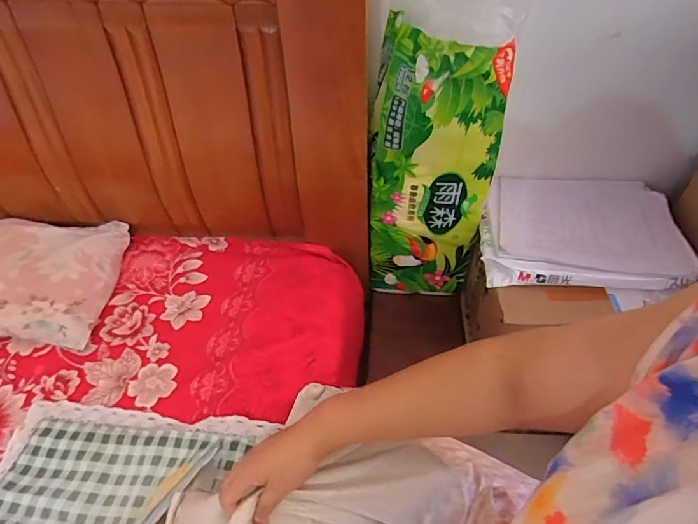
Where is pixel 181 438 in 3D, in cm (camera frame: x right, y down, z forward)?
(-23.4, 24.6, 65.9)

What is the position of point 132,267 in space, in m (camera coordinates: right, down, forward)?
(-0.398, 0.008, 0.862)

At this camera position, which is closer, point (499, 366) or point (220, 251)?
point (499, 366)

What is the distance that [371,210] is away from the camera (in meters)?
0.798

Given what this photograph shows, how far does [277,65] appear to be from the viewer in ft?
2.101

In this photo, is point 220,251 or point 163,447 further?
point 220,251

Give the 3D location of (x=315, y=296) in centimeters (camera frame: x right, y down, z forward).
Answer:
(-5.8, 6.0, 80.3)

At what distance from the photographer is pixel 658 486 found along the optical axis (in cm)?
24.4

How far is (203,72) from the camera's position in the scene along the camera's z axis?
2.132 feet

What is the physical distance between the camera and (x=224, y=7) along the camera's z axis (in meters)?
0.594

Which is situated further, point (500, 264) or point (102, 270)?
point (102, 270)

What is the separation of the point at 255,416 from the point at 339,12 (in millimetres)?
577

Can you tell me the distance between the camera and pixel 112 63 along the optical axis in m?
0.663

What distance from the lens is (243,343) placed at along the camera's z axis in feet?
2.490

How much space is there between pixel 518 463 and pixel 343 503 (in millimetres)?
488

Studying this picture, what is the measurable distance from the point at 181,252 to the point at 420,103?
53.6cm

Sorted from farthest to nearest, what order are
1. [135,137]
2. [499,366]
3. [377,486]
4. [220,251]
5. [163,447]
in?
[220,251]
[135,137]
[163,447]
[377,486]
[499,366]

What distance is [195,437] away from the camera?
0.659 m

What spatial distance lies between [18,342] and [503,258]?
2.643 feet

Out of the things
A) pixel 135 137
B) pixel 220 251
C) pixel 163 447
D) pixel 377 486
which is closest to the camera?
pixel 377 486

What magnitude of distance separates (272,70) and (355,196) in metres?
0.239

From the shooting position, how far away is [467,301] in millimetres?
935

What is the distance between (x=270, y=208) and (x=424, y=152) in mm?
295
